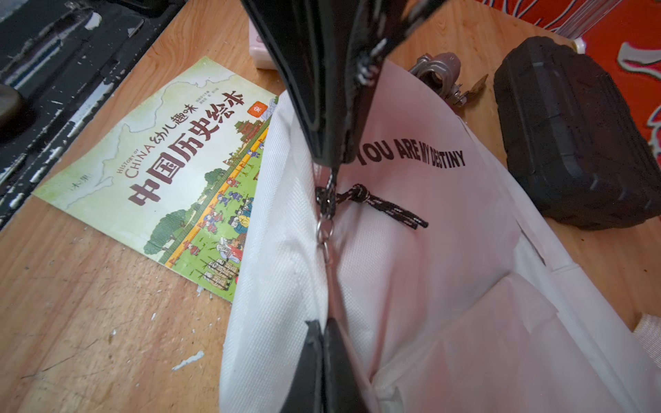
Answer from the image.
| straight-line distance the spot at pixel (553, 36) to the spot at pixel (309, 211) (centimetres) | 74.6 |
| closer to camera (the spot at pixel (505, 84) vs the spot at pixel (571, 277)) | spot at pixel (571, 277) |
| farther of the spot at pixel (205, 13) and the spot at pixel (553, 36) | spot at pixel (553, 36) |
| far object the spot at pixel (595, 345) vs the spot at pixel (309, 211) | spot at pixel (595, 345) |
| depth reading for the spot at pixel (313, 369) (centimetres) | 6.8 |
